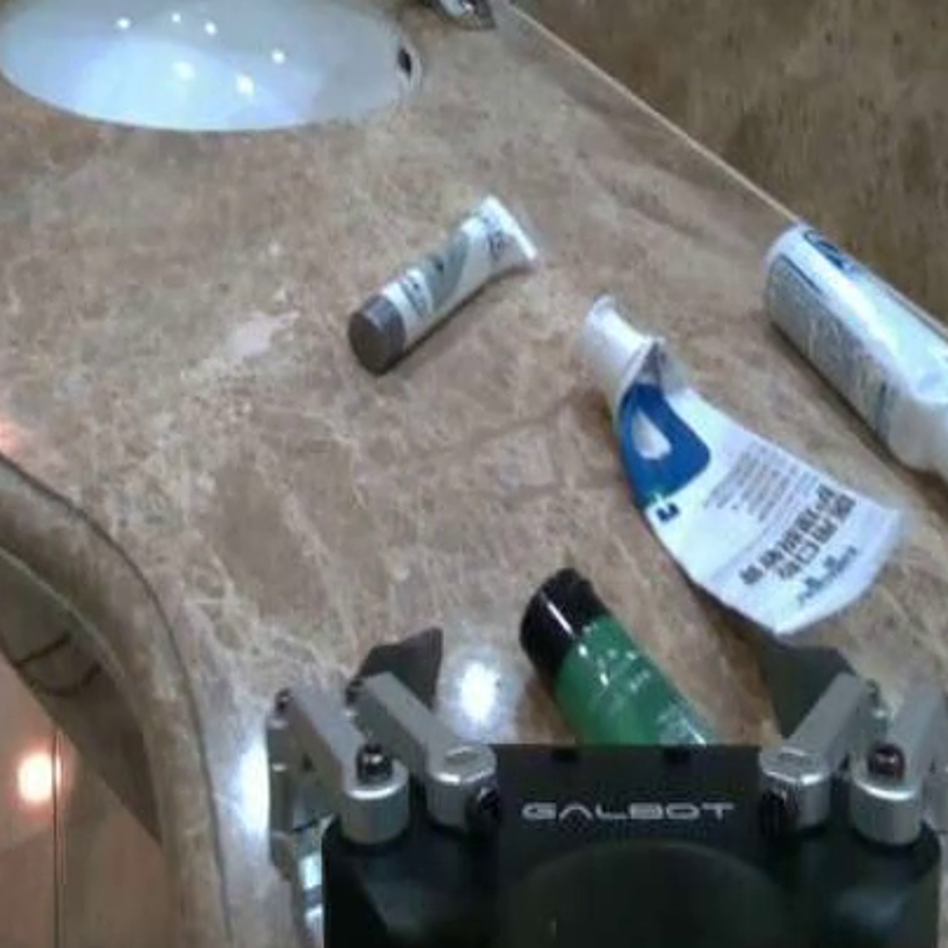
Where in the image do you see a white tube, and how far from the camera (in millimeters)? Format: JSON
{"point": [890, 367], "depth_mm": 310}
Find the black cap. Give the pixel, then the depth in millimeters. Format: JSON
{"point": [559, 618], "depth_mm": 217}
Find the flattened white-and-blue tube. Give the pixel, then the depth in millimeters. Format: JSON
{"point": [733, 486], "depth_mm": 277}
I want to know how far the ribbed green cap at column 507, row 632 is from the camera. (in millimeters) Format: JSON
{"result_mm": null}
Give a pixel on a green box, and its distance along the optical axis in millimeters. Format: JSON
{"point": null, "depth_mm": null}
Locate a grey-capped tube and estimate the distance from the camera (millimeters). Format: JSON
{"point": [435, 280], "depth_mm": 336}
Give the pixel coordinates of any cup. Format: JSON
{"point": null}
